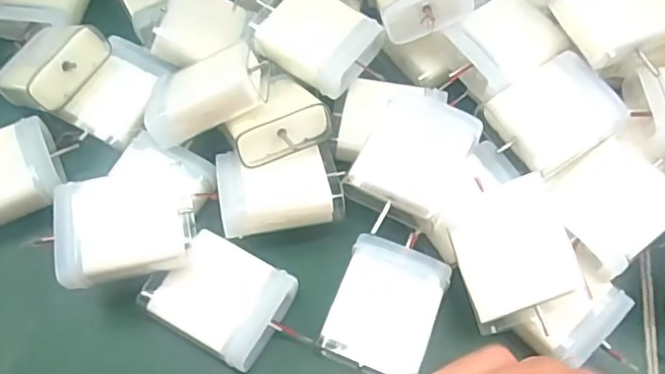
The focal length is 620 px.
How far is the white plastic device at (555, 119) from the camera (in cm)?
27.0
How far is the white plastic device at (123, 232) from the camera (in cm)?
24.8
